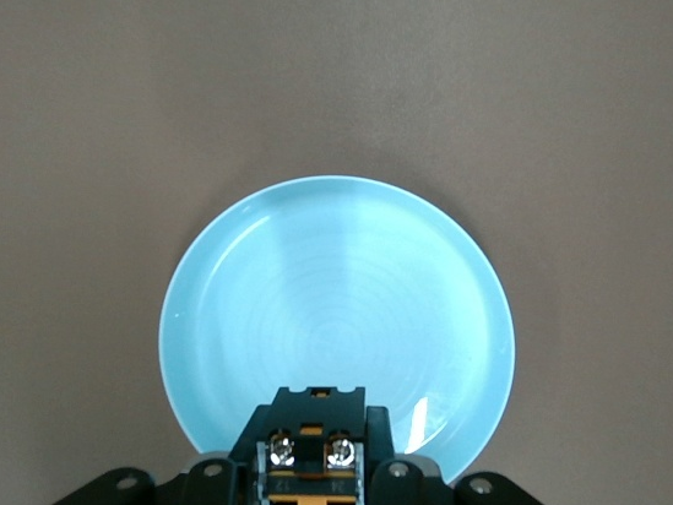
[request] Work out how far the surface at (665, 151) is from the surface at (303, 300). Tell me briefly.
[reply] 205 mm or so.
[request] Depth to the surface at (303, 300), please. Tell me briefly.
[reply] Around 261 mm.
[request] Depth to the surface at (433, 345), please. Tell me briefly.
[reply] Maybe 257 mm.
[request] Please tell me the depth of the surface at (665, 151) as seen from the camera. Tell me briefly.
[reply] Roughly 242 mm.
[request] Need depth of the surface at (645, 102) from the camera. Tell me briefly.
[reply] Estimated at 240 mm.
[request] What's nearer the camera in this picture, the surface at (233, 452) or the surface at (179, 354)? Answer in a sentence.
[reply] The closer one is the surface at (233, 452).
